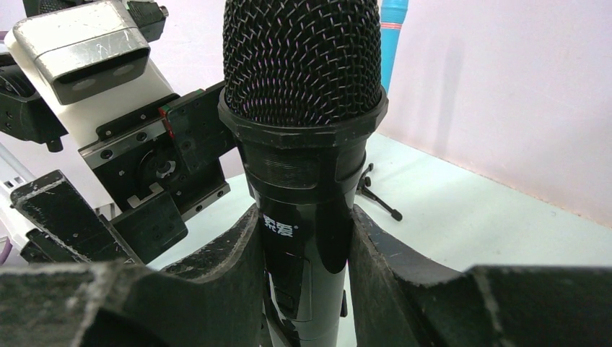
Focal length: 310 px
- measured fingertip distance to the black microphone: 80 mm
